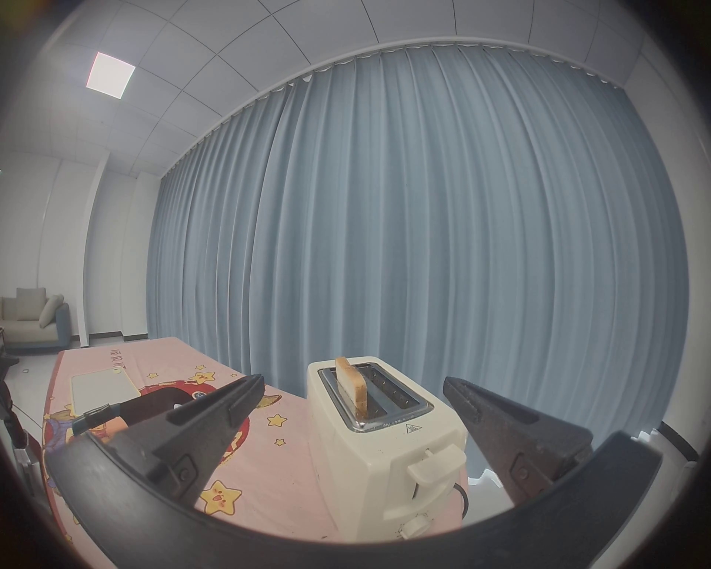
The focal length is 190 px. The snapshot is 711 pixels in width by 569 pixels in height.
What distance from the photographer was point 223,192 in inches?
52.60

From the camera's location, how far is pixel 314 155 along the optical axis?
0.974 m

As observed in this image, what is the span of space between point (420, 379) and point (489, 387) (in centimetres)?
31.7

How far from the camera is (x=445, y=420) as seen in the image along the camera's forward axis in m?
0.148

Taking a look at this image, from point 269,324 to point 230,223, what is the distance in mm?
830

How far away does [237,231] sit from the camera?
3.914 ft

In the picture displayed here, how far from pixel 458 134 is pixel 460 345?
0.984 m

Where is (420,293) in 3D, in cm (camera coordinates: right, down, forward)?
(26.6, 3.9, 78.2)

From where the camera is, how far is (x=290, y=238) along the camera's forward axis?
1.045m

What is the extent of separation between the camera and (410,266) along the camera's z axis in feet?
2.685

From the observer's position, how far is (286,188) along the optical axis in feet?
3.412

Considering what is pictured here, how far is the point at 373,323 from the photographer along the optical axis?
84.2 cm

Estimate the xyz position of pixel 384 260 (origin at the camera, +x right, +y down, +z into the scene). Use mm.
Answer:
(123, -104, 834)

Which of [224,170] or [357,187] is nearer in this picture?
[357,187]

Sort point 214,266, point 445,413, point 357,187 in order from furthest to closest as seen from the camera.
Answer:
point 214,266 → point 357,187 → point 445,413

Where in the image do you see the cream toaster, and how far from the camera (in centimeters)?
(385, 451), 11.8 centimeters

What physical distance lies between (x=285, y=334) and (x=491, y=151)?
141.9 cm

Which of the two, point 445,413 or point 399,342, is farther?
point 399,342
